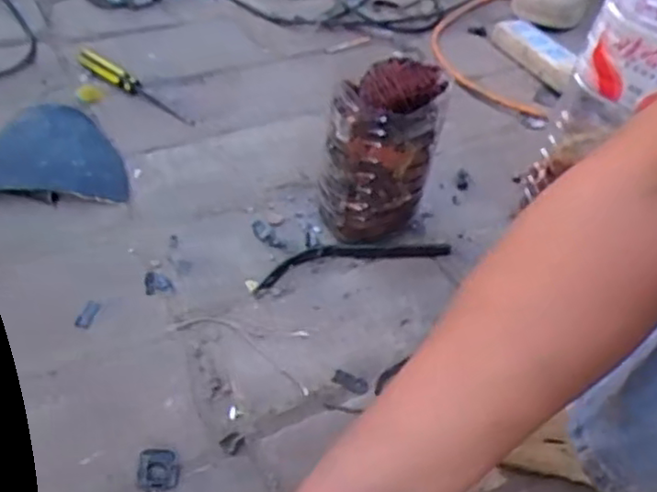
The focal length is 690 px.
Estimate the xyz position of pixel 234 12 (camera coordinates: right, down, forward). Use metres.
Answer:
(-0.136, -0.339, 1.004)

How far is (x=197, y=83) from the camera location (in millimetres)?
847

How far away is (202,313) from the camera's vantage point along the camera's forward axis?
1.922ft

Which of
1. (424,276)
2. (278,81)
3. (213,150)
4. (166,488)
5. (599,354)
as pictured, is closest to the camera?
(599,354)

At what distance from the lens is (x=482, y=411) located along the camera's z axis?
31.5 cm

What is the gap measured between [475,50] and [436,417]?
75.8 cm

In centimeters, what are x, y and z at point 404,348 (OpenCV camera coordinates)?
(6.3, 8.5, 57.3)

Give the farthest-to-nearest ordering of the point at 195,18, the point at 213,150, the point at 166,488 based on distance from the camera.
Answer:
1. the point at 195,18
2. the point at 213,150
3. the point at 166,488

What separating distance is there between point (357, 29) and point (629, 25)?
48.0 centimetres

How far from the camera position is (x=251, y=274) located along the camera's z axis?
0.621m

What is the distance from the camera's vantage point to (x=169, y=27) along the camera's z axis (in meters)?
0.939

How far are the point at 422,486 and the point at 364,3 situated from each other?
847mm

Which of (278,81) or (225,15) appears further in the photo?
(225,15)

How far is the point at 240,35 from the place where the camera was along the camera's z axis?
3.064 feet

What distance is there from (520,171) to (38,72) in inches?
23.11

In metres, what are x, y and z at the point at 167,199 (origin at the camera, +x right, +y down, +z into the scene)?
(-0.160, -0.046, 0.687)

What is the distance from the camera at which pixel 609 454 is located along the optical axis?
1.161 feet

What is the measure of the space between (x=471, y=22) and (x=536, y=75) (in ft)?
0.508

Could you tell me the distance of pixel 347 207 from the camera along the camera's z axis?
63.2 centimetres

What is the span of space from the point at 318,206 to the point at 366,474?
0.397m

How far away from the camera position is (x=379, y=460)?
325 mm

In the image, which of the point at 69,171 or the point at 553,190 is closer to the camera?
the point at 553,190

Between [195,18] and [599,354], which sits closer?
[599,354]
